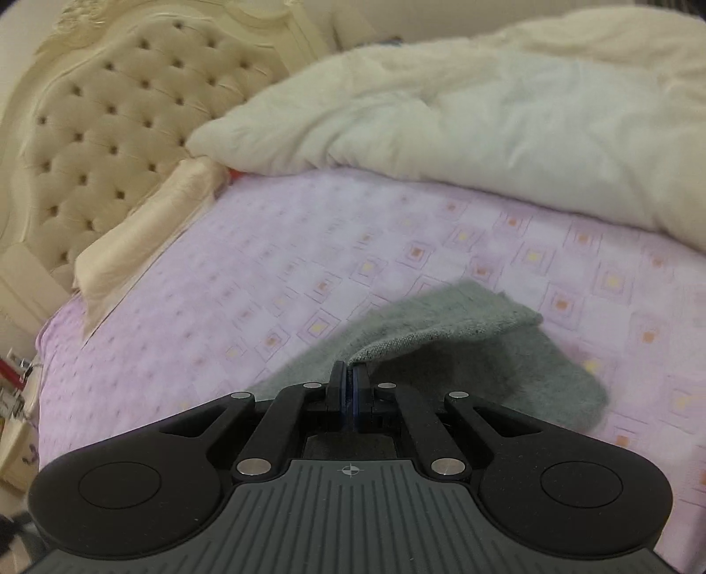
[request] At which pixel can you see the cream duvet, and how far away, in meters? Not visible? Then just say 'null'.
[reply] (485,115), 0.34 metres
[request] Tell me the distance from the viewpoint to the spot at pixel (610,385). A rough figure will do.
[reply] The camera sees the spot at pixel (610,385) at a depth of 0.17 metres.
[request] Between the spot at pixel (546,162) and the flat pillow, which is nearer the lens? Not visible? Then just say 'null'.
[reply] Of the spot at pixel (546,162) and the flat pillow, the one nearer the lens is the spot at pixel (546,162).
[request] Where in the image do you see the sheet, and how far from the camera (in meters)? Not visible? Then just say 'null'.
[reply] (353,247), 0.40 metres
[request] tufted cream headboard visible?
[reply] Yes.
